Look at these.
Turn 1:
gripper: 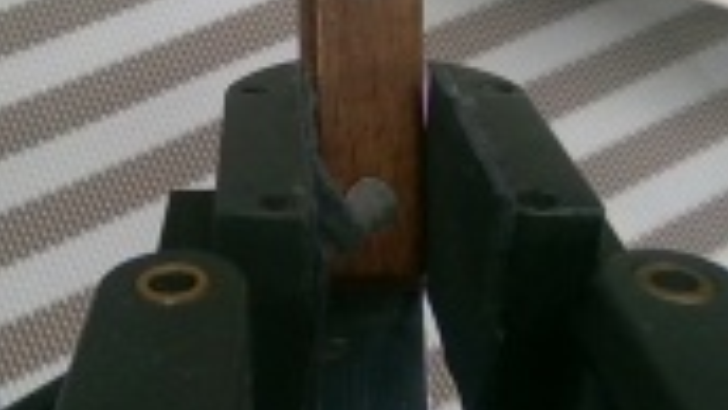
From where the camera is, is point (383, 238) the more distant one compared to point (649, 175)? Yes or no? No
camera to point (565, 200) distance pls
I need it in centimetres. About 7.5 cm
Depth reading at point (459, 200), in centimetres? About 8.7 cm
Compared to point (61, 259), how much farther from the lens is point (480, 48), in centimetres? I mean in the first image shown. About 3.7 cm
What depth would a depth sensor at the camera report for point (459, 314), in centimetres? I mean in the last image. About 8.8 cm
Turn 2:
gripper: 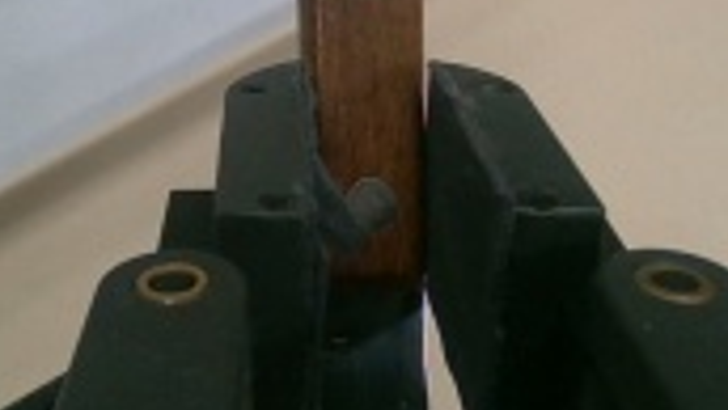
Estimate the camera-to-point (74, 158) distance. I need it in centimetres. About 16.7 cm
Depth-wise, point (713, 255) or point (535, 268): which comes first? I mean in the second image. Point (535, 268)
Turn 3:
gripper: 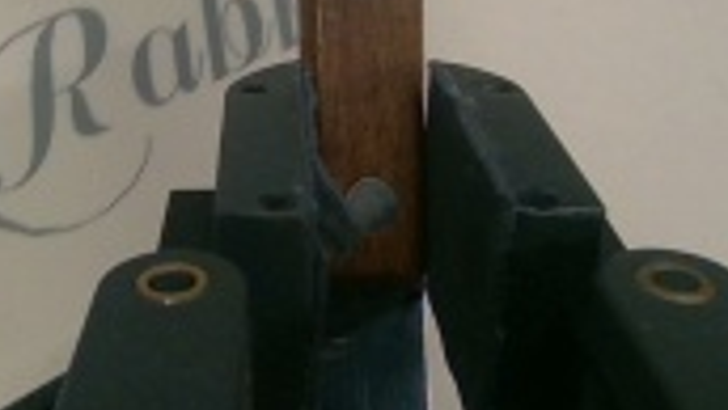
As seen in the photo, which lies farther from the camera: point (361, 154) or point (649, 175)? Point (649, 175)
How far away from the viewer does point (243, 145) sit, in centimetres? About 8.6 cm
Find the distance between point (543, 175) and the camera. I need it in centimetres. About 8.2 cm
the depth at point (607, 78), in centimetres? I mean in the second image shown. About 21.9 cm
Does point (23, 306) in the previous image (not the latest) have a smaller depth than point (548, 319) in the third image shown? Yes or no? No
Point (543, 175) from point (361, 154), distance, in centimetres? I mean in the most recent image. About 2.2 cm
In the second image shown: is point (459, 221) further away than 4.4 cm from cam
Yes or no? Yes
